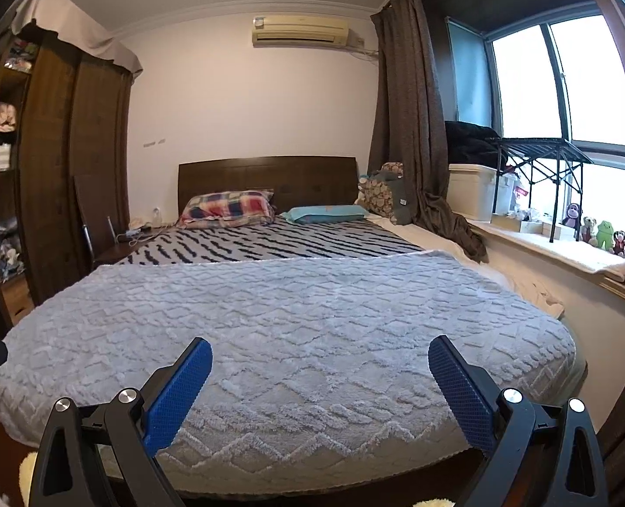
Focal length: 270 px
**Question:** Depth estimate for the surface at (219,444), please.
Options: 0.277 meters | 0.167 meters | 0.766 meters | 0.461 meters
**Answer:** 0.277 meters

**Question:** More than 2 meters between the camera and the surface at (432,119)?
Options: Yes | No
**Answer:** No

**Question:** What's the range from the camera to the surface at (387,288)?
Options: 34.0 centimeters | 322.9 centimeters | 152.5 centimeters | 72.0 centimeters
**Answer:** 72.0 centimeters

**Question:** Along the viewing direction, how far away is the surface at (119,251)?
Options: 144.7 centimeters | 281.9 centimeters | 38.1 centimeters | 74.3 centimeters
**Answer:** 144.7 centimeters

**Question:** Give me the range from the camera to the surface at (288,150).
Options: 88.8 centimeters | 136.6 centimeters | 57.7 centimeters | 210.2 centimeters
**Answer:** 210.2 centimeters

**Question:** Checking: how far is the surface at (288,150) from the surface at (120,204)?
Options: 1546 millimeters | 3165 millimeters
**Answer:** 1546 millimeters

